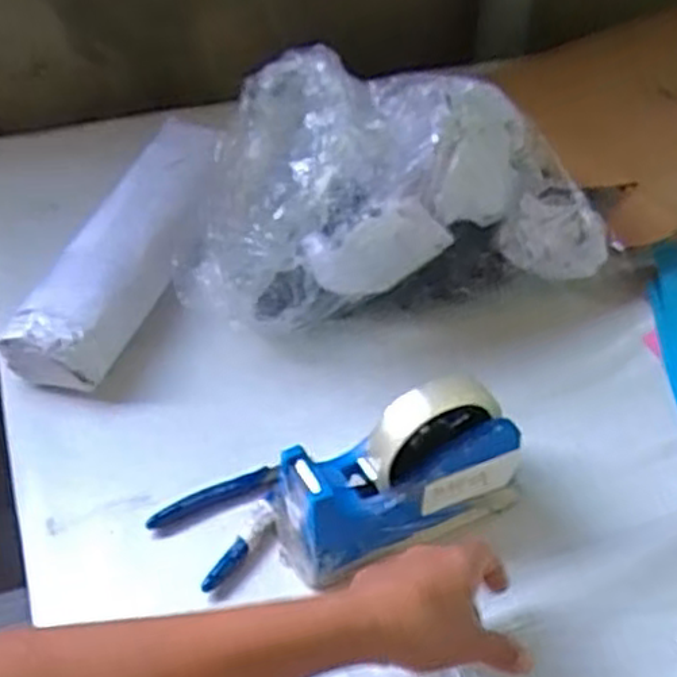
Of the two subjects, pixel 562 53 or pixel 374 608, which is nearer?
pixel 374 608

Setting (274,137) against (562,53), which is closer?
(274,137)

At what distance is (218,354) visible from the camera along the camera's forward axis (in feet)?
2.257

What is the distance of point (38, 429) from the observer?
656mm

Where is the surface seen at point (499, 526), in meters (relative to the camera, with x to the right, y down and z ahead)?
(0.111, 0.130, 0.589)

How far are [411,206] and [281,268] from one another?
0.104 m

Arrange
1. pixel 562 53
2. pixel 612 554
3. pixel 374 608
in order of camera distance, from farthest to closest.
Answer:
pixel 562 53
pixel 612 554
pixel 374 608

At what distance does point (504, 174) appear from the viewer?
0.672m

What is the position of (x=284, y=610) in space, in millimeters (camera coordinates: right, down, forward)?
(-26, 130, 410)

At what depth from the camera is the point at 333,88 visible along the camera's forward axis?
0.646 m

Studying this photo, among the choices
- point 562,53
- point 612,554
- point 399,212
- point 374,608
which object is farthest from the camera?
point 562,53

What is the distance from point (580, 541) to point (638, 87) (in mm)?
484

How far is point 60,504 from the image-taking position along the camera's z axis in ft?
1.991

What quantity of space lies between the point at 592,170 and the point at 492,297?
0.140 metres

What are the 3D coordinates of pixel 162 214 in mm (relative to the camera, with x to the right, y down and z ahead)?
(-140, -96, 748)

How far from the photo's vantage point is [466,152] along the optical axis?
0.650 meters

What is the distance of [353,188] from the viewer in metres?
0.622

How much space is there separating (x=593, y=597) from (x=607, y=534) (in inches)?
2.09

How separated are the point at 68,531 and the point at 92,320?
15.5cm

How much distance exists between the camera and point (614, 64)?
35.29 inches

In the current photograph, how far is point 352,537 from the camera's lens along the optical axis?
0.543m

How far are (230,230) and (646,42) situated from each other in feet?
1.616
